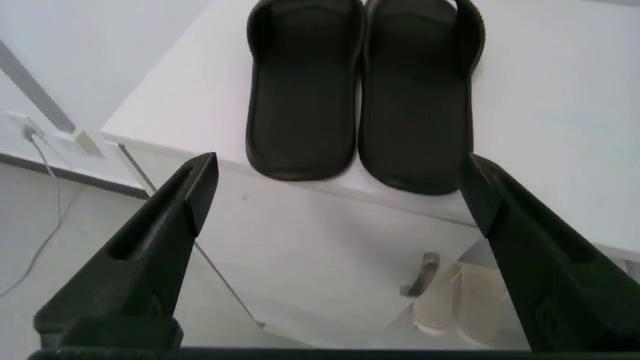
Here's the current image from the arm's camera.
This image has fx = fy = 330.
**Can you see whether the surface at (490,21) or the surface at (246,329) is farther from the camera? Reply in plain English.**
It's the surface at (246,329).

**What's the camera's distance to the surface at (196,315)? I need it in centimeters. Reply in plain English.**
About 96.8 centimetres.

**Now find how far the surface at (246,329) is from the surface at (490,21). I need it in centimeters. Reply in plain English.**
My estimate is 94.6 centimetres.

